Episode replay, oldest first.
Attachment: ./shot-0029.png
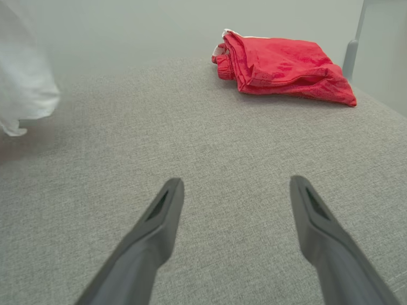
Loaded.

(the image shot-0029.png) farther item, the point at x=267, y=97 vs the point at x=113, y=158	the point at x=267, y=97
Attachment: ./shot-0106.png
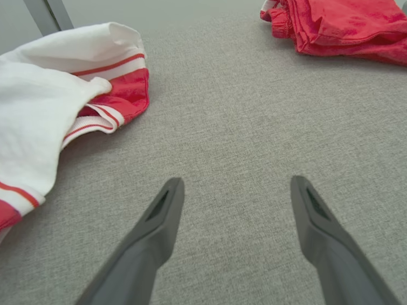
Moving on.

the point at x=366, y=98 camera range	221 mm
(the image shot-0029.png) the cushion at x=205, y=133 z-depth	279 mm
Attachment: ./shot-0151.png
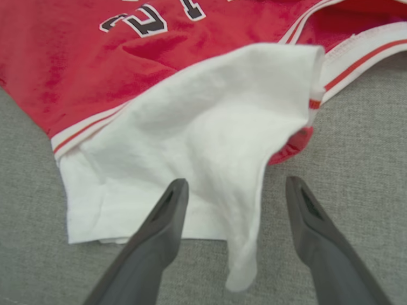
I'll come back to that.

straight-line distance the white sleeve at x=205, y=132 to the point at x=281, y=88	38 mm
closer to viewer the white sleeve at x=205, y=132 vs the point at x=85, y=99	the white sleeve at x=205, y=132
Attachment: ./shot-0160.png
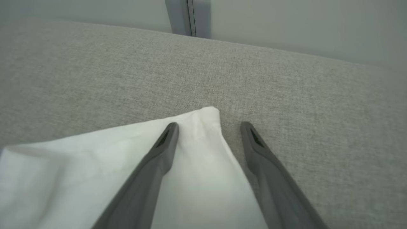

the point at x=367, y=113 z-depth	107 mm
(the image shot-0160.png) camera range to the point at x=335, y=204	85 mm
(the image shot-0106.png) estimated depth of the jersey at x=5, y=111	205 mm
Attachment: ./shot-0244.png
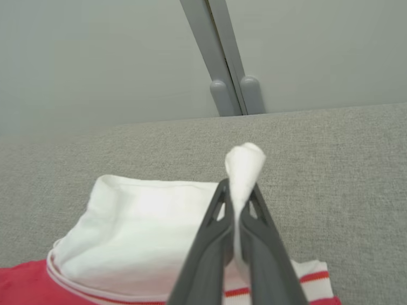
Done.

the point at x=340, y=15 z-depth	403 mm
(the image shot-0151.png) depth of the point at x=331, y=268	67 mm
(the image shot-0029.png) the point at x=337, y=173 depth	231 mm
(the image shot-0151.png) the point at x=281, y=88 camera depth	103 mm
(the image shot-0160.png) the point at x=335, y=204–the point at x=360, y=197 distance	17 mm
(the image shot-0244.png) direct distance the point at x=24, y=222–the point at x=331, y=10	488 mm
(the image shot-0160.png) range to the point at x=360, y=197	86 mm
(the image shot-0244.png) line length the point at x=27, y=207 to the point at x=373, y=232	303 mm
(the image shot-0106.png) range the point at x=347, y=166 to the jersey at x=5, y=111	250 mm
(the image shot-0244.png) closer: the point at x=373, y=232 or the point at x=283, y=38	the point at x=373, y=232
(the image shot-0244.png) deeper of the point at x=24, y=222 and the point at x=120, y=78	the point at x=120, y=78
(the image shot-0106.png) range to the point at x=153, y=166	192 mm
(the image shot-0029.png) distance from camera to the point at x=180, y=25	742 mm
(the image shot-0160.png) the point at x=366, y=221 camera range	81 mm
